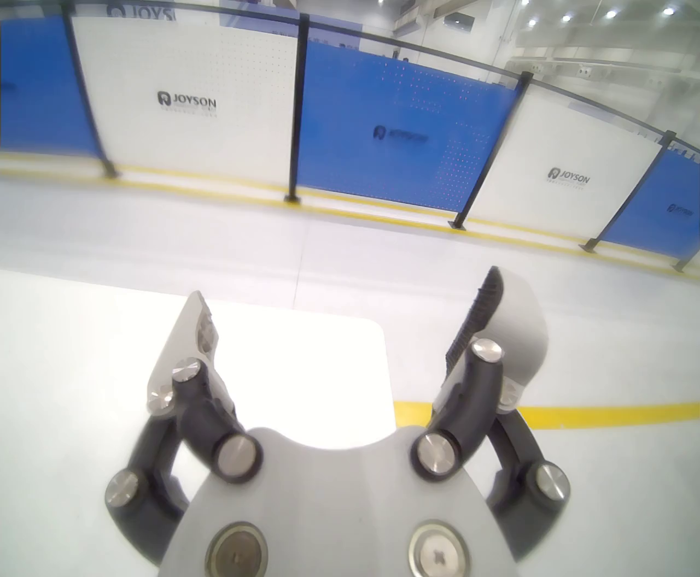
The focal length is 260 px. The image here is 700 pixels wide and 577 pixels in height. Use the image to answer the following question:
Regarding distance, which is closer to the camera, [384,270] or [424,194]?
[384,270]

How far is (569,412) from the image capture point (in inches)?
42.50

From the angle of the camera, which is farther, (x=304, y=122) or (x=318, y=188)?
(x=318, y=188)

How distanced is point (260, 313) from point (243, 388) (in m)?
0.137

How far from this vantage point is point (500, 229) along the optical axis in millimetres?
2301

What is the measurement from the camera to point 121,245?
1.435m

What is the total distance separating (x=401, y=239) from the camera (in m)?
1.905

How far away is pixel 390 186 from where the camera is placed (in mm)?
2088

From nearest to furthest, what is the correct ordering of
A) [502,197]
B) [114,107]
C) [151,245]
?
[151,245]
[114,107]
[502,197]

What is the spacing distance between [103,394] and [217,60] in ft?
6.471

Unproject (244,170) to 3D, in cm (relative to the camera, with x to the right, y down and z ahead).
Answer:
(-77.7, -80.5, 200.2)

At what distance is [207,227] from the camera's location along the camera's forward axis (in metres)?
1.662

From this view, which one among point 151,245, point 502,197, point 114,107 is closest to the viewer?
point 151,245

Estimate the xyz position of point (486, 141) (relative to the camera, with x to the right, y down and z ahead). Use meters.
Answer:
(1.024, -0.972, 1.866)

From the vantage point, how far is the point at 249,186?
2078 millimetres

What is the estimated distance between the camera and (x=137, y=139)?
1.838 meters

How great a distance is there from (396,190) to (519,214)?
3.714ft

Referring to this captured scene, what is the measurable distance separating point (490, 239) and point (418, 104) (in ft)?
3.838

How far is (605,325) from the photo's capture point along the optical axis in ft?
5.120

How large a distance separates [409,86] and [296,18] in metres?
0.775

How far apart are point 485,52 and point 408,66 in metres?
0.558

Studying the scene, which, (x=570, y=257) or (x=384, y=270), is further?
(x=570, y=257)

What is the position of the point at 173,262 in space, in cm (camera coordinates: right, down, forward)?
(-92.7, -7.1, 140.0)
